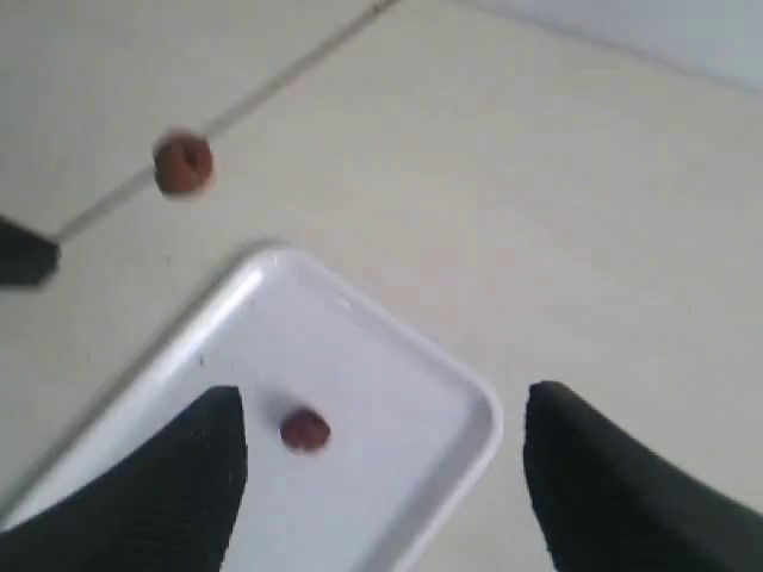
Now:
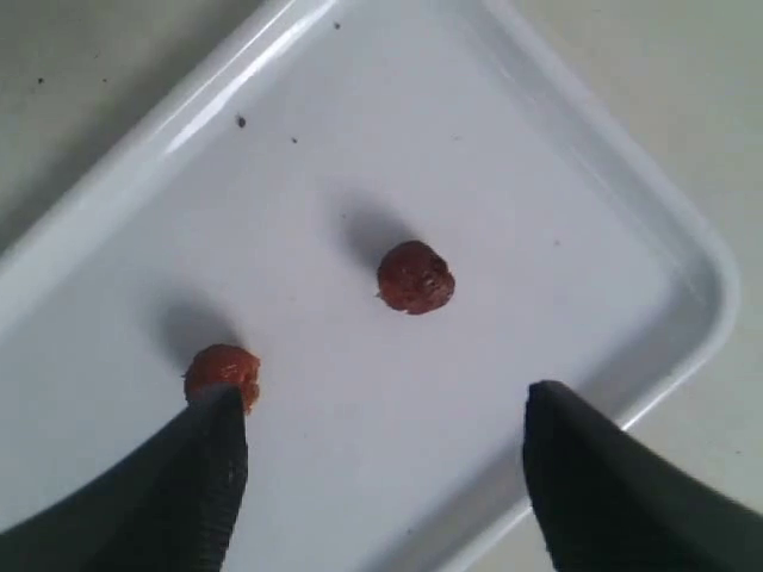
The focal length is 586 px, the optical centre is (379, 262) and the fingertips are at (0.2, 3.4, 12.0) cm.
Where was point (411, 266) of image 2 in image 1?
[301, 425]
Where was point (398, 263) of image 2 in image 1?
[292, 425]
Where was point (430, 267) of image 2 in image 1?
[313, 423]
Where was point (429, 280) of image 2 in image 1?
[313, 430]
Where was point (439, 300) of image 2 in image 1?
[321, 441]
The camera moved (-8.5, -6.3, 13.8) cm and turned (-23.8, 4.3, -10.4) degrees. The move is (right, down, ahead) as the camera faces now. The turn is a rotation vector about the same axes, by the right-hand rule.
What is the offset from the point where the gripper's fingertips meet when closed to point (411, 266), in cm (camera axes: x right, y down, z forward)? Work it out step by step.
Match in image 1: (301, 425)
Lens distortion: small
With the camera's turn undone = (301, 425) rotated by (23.8, -4.3, 10.4) degrees = (252, 158)
Disparity in x = 252 − 411 = -159 px
Pixels from centre = 252 − 379 = -127 px
Depth = (focal length × move right − pixels from centre × move ahead) / disparity = (586 × (-8.5) − (-127) × 13.8) / (-159) = (-4981 − (-1752.6)) / (-159) = -3228.4 / (-159) = 20.3 cm
Right of the camera = (x − centre x) × depth / focal length = (411 − 379) × 20.3 / 586 = 1.1 cm
Down from the camera = (y − centre y) × depth / focal length = (266 − 262) × 20.3 / 586 = 0.1 cm
Offset = (right, down, depth) − fingertips = (1.1, 0.1, 20.3) − (0.2, 3.4, 12.0) = (0.9, -3.3, 8.3) cm
Would the fingertips close on that exact spot? no
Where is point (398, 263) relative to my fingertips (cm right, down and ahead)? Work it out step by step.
Match in image 1: (292, 425)
Lens distortion: small
With the camera's turn undone = (292, 425) rotated by (23.8, -4.3, 10.4) degrees = (243, 156)
Disparity in x = 243 − 398 = -155 px
Pixels from centre = 243 − 379 = -136 px
Depth = (focal length × move right − pixels from centre × move ahead) / disparity = (586 × (-8.5) − (-136) × 13.8) / (-155) = (-4981 − (-1876.8)) / (-155) = -3104.2 / (-155) = 20.0 cm
Right of the camera = (x − centre x) × depth / focal length = (398 − 379) × 20.0 / 586 = 0.6 cm
Down from the camera = (y − centre y) × depth / focal length = (263 − 262) × 20.0 / 586 = 0.0 cm
Offset = (right, down, depth) − fingertips = (0.6, 0.0, 20.0) − (0.2, 3.4, 12.0) = (0.4, -3.4, 8.0) cm
Would the fingertips close on that exact spot? no
